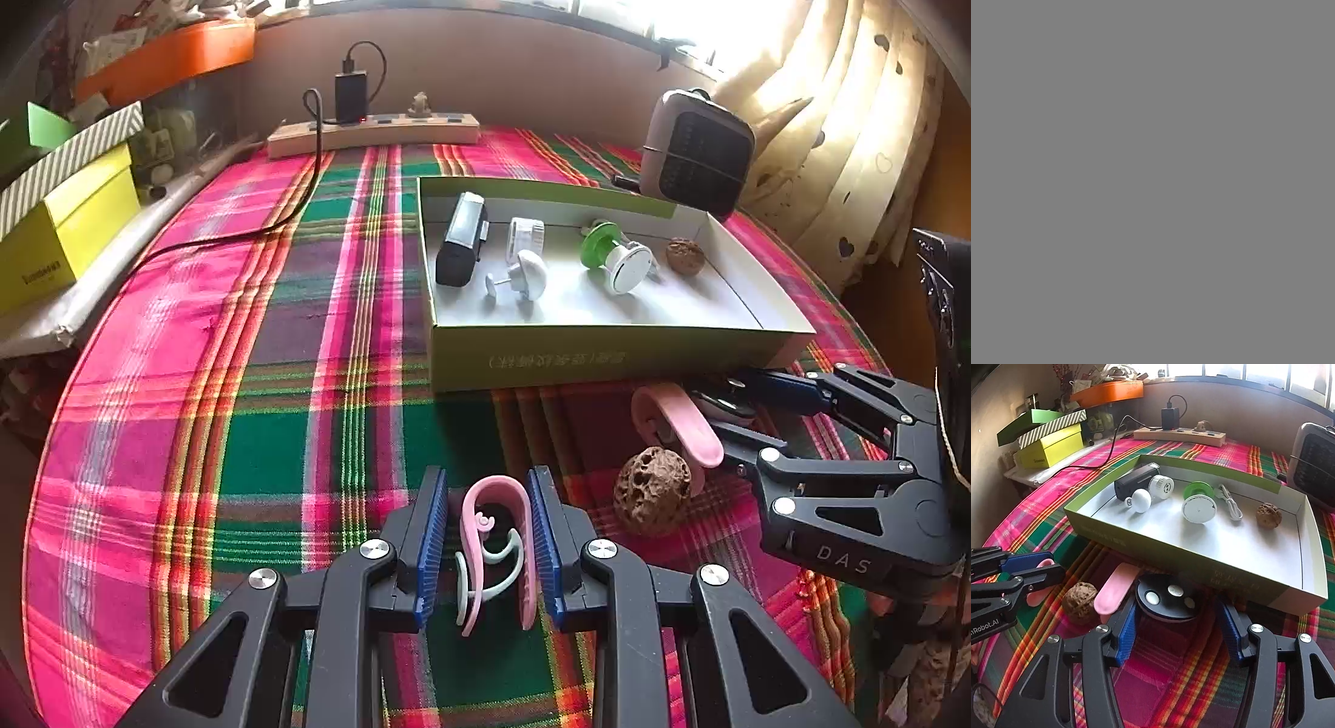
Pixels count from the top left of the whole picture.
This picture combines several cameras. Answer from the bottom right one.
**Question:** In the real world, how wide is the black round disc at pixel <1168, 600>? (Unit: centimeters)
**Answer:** Roughly 3.7 centimeters

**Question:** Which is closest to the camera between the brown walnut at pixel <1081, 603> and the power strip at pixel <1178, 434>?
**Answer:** The brown walnut

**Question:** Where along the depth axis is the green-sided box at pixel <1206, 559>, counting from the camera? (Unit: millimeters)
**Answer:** Roughly 106 millimeters

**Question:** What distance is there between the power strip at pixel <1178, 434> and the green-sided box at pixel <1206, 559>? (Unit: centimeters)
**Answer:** Roughly 40.5 centimeters

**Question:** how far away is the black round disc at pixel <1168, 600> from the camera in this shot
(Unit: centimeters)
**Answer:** Roughly 10.5 centimeters

